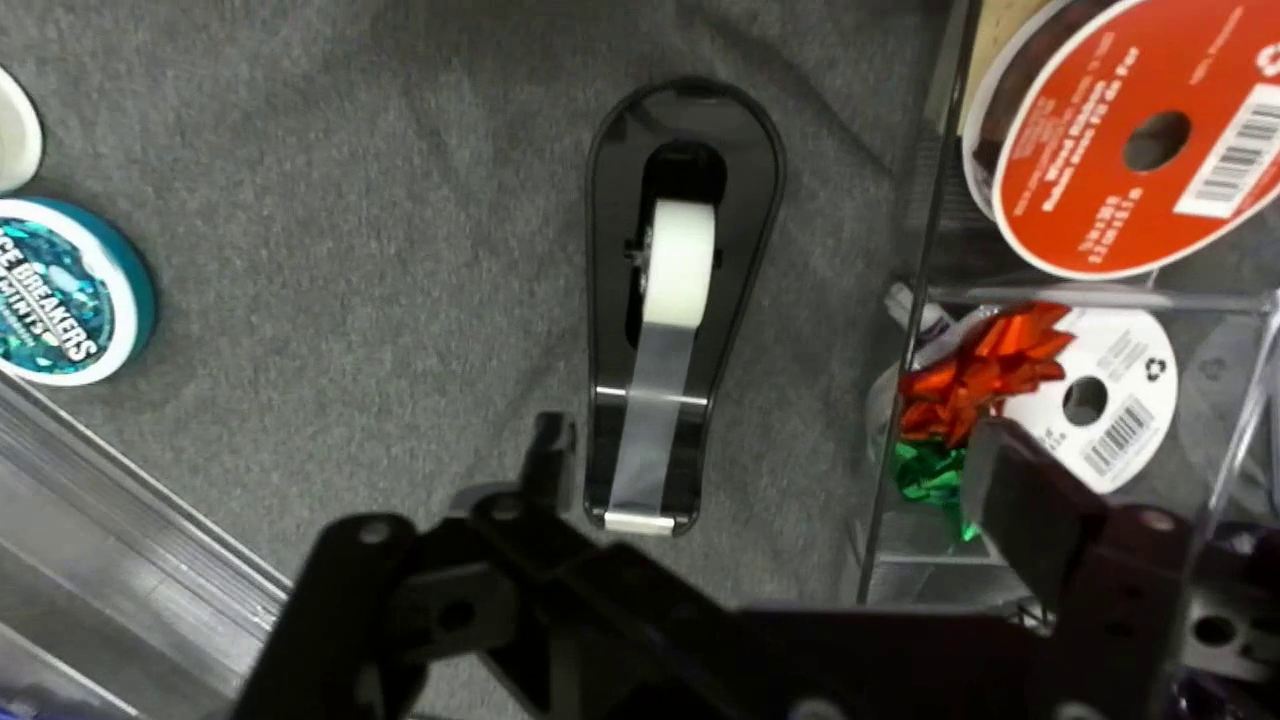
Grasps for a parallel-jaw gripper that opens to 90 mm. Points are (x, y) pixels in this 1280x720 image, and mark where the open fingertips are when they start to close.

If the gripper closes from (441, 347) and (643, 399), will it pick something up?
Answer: No

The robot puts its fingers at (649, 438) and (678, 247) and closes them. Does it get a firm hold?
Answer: No

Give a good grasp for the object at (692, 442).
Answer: [[559, 286], [764, 321]]

